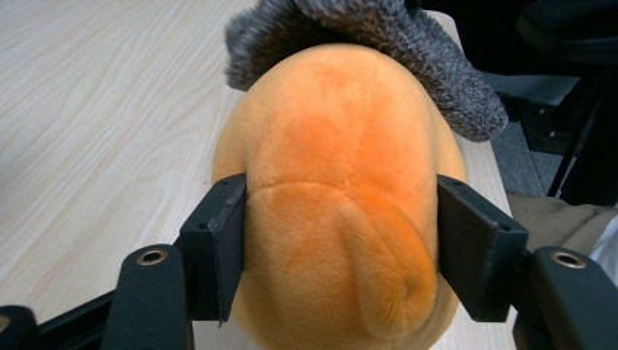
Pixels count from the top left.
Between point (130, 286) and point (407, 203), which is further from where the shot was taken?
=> point (407, 203)
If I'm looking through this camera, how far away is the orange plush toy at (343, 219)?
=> It's about 7.5 cm away.
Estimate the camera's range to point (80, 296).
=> 16.8 cm or so.
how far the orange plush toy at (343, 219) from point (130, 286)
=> They're about 4.5 cm apart.
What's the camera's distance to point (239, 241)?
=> Looks like 8.2 cm.
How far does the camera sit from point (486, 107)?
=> Around 17.5 cm.
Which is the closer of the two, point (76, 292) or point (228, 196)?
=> Closer: point (228, 196)
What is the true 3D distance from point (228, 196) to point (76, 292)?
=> roughly 14.9 cm
